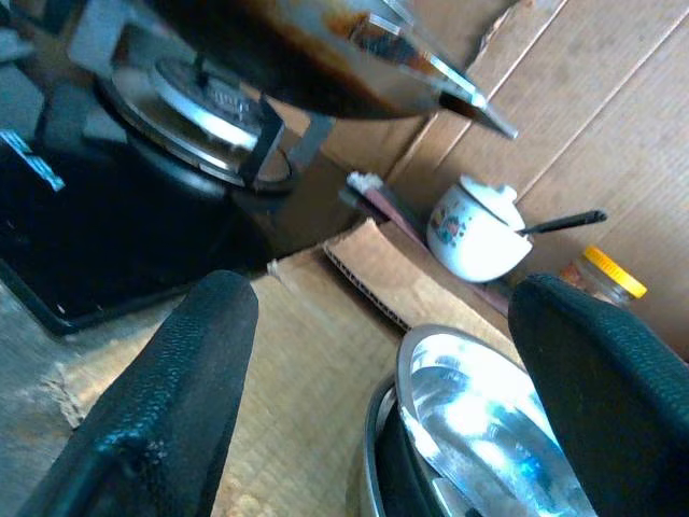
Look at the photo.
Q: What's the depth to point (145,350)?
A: 3 inches.
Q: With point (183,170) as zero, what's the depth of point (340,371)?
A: -3 inches.
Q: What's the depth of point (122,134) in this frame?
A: 12 inches.
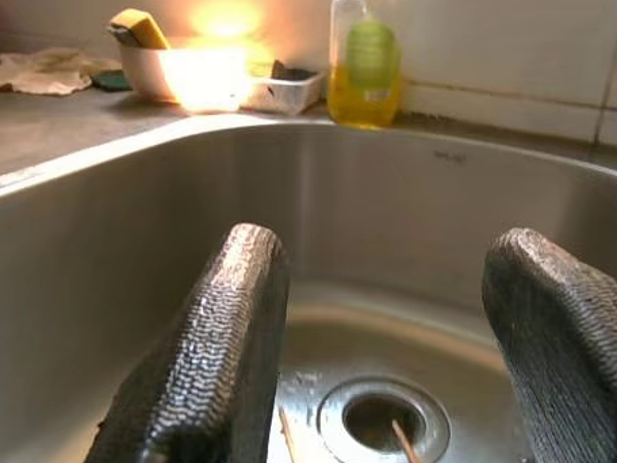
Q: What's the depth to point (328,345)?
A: 21 inches.
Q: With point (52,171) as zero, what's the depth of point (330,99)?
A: 6 inches.
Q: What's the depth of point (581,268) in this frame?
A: 3 inches.
